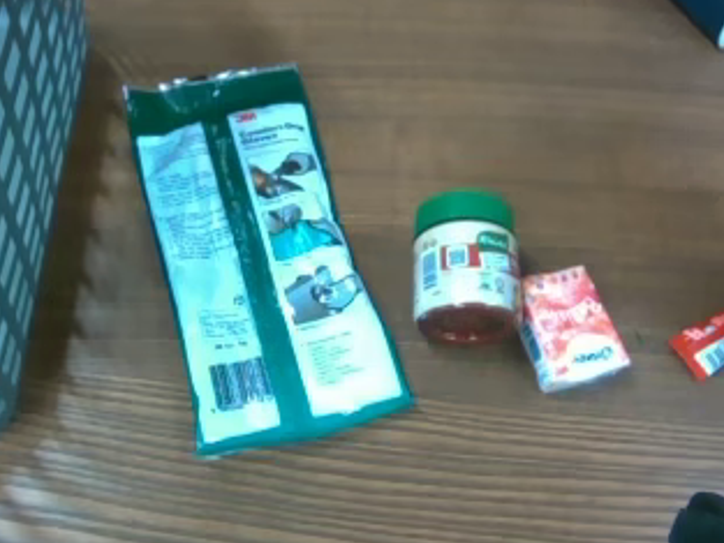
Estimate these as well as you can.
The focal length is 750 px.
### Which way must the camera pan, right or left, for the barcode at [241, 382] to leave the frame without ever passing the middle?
right

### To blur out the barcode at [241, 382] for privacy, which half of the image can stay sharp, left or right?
right

